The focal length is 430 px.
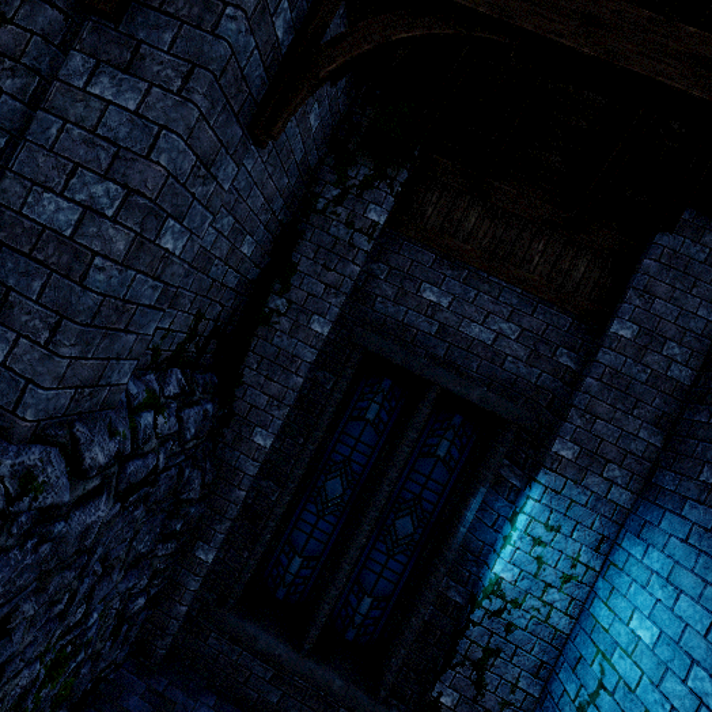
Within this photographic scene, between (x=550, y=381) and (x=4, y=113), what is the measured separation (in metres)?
5.48

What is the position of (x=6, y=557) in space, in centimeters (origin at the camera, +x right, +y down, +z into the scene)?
(-174, 99, 211)

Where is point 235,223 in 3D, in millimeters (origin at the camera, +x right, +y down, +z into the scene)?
(-1136, -1251, 3947)

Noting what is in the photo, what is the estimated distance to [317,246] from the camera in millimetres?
5144

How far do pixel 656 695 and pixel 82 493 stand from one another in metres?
4.73

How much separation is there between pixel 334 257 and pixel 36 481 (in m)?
3.72

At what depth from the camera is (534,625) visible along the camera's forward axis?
16.4ft

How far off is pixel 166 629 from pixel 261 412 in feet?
8.99

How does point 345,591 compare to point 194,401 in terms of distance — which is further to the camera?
point 345,591

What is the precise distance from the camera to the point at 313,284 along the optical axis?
16.8 feet

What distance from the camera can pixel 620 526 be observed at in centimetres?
498

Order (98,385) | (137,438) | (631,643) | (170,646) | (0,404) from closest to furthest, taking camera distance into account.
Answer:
1. (0,404)
2. (98,385)
3. (137,438)
4. (631,643)
5. (170,646)

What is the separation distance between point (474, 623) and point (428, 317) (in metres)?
3.43

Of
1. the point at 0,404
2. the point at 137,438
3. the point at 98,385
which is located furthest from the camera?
the point at 137,438

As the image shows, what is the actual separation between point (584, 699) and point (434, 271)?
15.2 feet

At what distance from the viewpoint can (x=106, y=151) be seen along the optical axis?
2165mm

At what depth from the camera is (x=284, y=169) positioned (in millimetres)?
4401

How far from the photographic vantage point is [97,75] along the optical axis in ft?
7.14

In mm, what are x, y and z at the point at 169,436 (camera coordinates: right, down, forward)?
(-1757, 744, 4009)

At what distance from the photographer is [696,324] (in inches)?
197

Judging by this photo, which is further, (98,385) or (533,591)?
(533,591)

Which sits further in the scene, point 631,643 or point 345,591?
point 345,591

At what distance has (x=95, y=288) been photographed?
2.16 metres
